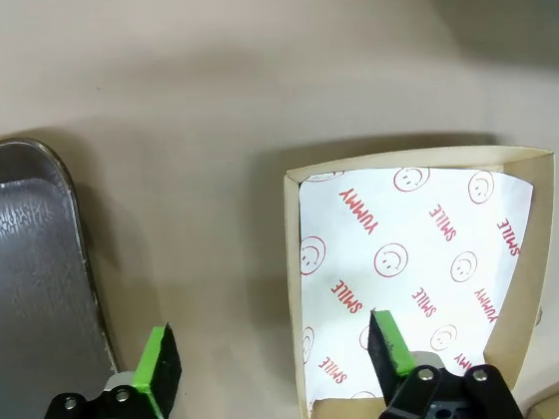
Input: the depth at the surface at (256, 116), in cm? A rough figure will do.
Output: 15
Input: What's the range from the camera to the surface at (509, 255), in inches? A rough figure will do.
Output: 7
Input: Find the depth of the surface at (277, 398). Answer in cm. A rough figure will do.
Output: 19
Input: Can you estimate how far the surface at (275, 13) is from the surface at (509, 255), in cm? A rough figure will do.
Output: 18
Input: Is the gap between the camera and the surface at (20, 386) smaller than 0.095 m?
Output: no
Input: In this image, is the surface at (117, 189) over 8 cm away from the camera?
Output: yes
